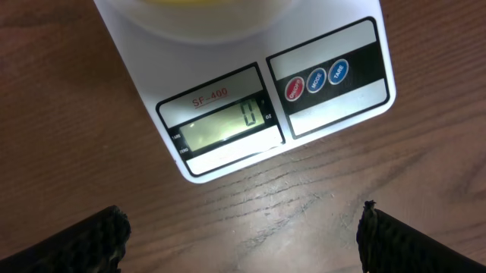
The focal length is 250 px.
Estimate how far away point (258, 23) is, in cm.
13.5
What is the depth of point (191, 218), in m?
0.19
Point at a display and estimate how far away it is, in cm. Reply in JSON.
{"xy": [240, 117], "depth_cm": 15.7}
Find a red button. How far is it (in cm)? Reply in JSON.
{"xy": [296, 86], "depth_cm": 15.3}
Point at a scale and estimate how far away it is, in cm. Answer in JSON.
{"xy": [250, 91], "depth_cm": 15.2}
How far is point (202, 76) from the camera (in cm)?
14.8
